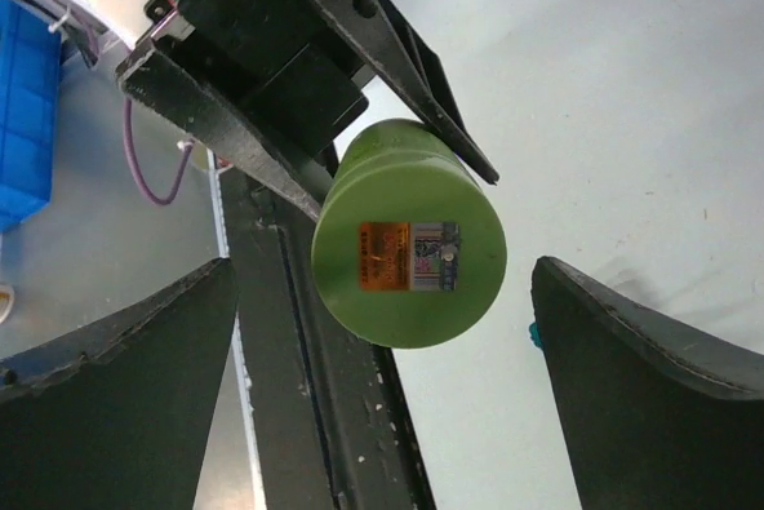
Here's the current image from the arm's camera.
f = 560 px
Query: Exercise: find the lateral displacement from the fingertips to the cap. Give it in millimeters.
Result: 6 to the right
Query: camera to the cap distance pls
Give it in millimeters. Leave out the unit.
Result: 136
